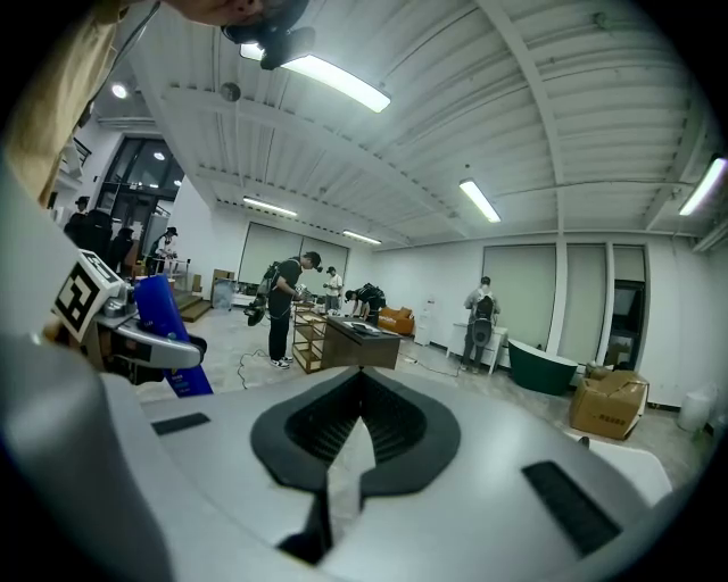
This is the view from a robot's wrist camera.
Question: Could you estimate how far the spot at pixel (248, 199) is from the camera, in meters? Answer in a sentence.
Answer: In this image, the depth of the spot at pixel (248, 199) is roughly 2.92 metres.

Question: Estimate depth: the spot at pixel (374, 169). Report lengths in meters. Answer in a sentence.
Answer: In camera coordinates, the spot at pixel (374, 169) has a depth of 1.98 metres.

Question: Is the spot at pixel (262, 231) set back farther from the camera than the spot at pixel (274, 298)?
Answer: yes

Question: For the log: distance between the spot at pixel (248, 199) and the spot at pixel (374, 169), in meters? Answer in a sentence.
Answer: The spot at pixel (374, 169) lies at a distance from the spot at pixel (248, 199) of about 2.68 metres.

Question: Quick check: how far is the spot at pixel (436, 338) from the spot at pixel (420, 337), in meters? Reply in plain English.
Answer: Straight-line distance, the spot at pixel (436, 338) to the spot at pixel (420, 337): 0.41 metres.

